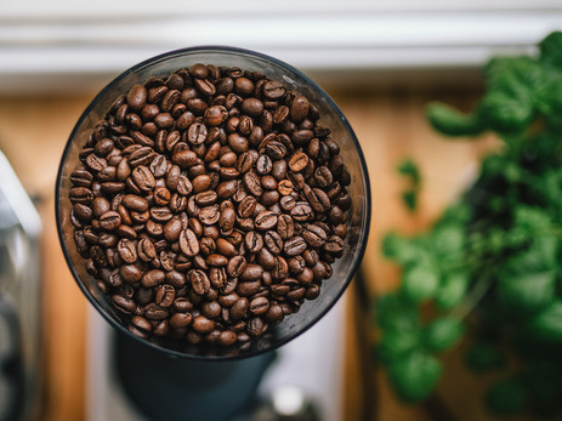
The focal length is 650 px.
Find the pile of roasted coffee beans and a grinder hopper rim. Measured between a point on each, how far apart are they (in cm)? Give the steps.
Pile of roasted coffee beans: at (210, 204), depth ≈ 27.6 cm
Grinder hopper rim: at (327, 119), depth ≈ 28.2 cm
Offset across the image ≈ 6.3 cm
Depth offset = 28.2 - 27.6 = 0.6 cm
Total distance = √(offset across the image² + depth offset²) = √(6.3² + 0.6²) = 6.3 cm
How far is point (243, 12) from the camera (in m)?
0.408
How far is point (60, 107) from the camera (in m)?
0.459
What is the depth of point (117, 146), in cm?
27.8
